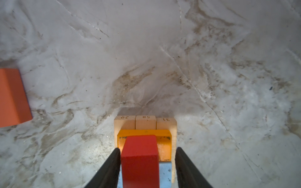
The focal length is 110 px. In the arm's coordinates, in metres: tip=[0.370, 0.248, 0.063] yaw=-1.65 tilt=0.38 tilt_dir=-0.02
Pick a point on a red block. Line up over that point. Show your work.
Red block: pixel (140, 156)
Where the gripper would land: (147, 153)
Error right in the picture ≈ -0.005 m
Error up in the picture ≈ 0.008 m, after correcting for the viewing angle (in raw pixels, the point is below the landing spot)
Picture right, in the arm's axes = (cos(yaw), sin(yaw)) = (cos(-1.65), sin(-1.65)) = (-0.079, -0.997)
Picture up, in the arm's axes = (-sin(yaw), cos(yaw)) = (0.997, -0.079)
Move = error right · picture right + error up · picture up = -0.005 · (-0.079, -0.997) + 0.008 · (0.997, -0.079) = (0.008, 0.004) m
Target = tip + move = (0.370, 0.248) + (0.008, 0.004) = (0.378, 0.252) m
Length of the move = √(0.008² + 0.004²) = 0.009 m
Lined up before the move (within 0.02 m)? 0.009 < 0.02, so yes
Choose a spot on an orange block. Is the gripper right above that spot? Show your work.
Orange block: pixel (164, 146)
Where the gripper would land: (147, 153)
Error right in the picture ≈ 0.018 m
Error up in the picture ≈ -0.004 m
Picture right, in the arm's axes = (cos(yaw), sin(yaw)) = (cos(-1.65), sin(-1.65)) = (-0.079, -0.997)
Picture up, in the arm's axes = (-sin(yaw), cos(yaw)) = (0.997, -0.079)
Move = error right · picture right + error up · picture up = 0.018 · (-0.079, -0.997) + (-0.004) · (0.997, -0.079) = (-0.005, -0.018) m
Target = tip + move = (0.370, 0.248) + (-0.005, -0.018) = (0.365, 0.230) m
Length of the move = √((-0.005)² + (-0.018)²) = 0.019 m
Lined up (within 0.02 m)? 0.019 < 0.02, so yes
